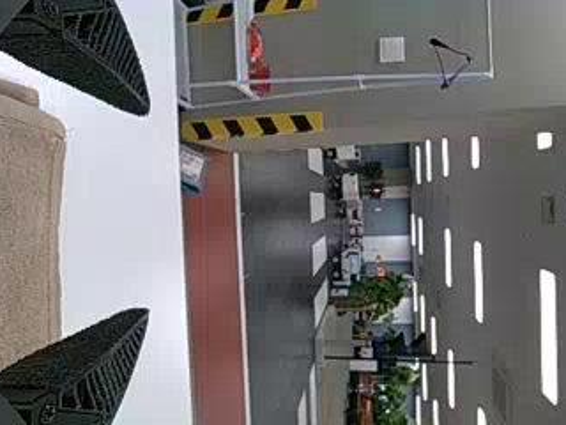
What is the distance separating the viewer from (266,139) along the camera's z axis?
231.3 cm

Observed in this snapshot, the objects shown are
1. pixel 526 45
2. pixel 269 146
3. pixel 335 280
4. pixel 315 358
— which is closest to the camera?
pixel 526 45

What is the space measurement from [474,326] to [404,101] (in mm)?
5655

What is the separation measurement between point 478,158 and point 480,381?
353.5 cm

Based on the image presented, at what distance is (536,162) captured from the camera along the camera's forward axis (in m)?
3.721

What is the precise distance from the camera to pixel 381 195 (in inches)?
427.01

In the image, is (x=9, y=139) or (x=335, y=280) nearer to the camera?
(x=9, y=139)

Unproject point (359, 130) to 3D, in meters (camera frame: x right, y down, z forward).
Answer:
(0.432, -0.461, 2.124)

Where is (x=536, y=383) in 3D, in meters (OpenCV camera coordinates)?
(2.677, 1.803, 3.886)

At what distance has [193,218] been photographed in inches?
96.06

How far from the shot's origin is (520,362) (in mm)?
4306

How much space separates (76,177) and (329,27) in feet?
6.342

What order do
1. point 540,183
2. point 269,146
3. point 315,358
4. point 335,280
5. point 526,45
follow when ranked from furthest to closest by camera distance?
point 335,280 → point 315,358 → point 540,183 → point 269,146 → point 526,45

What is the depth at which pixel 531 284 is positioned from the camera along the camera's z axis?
394.3 cm

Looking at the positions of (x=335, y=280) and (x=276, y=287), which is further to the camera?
(x=335, y=280)

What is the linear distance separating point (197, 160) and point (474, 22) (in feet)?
5.047

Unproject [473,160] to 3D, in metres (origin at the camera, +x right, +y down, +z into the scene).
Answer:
(3.029, -0.832, 5.937)

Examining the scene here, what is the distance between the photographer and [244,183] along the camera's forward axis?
3.398 metres

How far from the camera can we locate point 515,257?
437.1cm

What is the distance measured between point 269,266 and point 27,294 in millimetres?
3844

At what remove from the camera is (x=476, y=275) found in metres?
5.936

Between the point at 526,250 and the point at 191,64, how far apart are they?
3.905 m

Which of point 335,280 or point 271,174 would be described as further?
point 335,280
